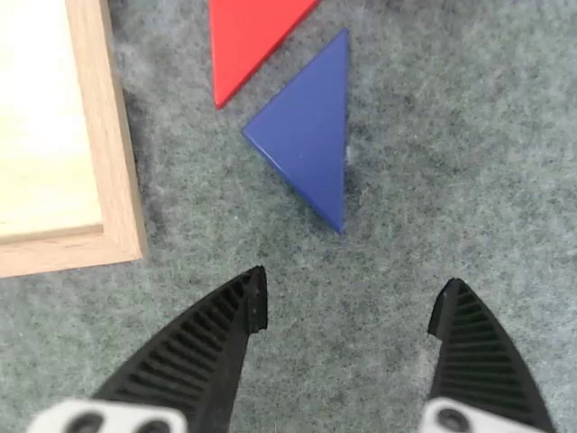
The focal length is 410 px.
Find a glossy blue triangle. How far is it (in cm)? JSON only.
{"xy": [299, 130], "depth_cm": 13.4}
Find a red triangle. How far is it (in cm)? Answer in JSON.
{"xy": [249, 29], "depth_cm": 12.9}
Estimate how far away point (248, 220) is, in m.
0.144
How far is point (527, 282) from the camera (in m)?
0.157
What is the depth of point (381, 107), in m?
0.144
